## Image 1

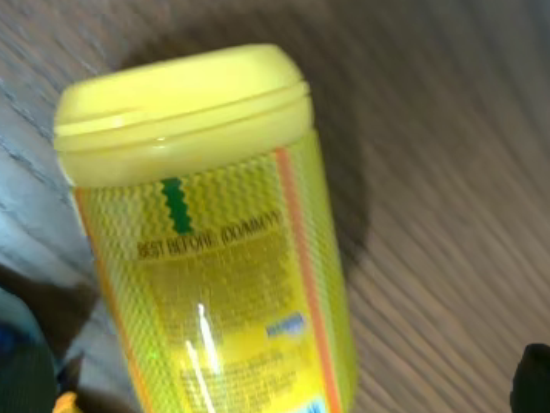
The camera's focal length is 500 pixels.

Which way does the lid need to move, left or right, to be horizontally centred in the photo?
right

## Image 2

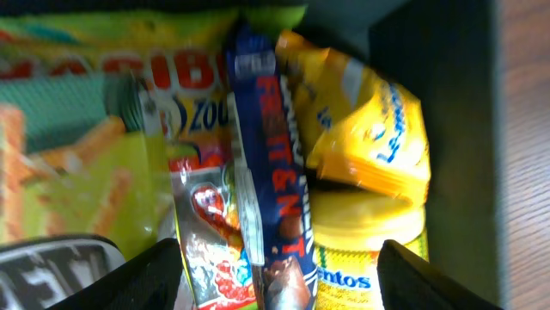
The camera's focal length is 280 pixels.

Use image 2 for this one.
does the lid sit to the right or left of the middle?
right

